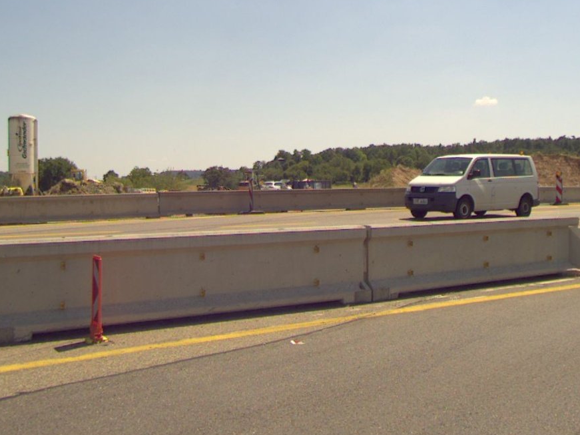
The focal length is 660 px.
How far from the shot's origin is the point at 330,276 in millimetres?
7219

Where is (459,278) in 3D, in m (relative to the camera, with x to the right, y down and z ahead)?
(2.11, 0.72, 8.54)

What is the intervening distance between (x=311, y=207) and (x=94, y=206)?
6976 millimetres

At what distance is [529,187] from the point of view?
2238cm

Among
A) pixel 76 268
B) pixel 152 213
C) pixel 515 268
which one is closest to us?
pixel 76 268

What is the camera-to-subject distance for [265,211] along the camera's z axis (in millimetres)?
19529

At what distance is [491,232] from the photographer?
8.80 metres

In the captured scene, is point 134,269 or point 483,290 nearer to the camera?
point 134,269

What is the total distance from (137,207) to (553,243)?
1408 cm

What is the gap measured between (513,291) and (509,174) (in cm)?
1435

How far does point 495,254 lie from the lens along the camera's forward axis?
8.85 meters

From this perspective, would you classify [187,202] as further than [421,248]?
Yes

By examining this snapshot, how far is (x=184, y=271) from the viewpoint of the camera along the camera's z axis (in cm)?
624

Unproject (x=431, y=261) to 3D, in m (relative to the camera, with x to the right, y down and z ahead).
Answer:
(1.68, 0.49, 8.14)

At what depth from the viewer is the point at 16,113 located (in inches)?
2260

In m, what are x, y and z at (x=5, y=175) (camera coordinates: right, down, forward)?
(-25.95, -3.62, 57.87)

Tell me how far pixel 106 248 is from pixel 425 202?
16522 mm

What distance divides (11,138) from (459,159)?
47.2 m

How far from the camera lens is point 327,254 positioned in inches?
284

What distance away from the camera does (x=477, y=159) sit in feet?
66.8

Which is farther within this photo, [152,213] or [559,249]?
[152,213]

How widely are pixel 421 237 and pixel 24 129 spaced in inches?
2229

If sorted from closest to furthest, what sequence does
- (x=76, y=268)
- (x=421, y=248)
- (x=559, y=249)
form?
(x=76, y=268)
(x=421, y=248)
(x=559, y=249)
